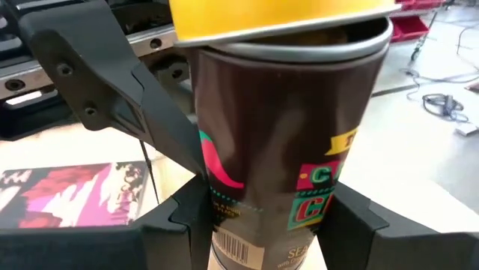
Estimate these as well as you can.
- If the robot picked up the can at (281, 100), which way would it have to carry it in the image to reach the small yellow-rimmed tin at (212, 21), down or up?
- up
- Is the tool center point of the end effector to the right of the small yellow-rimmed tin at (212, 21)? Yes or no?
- yes
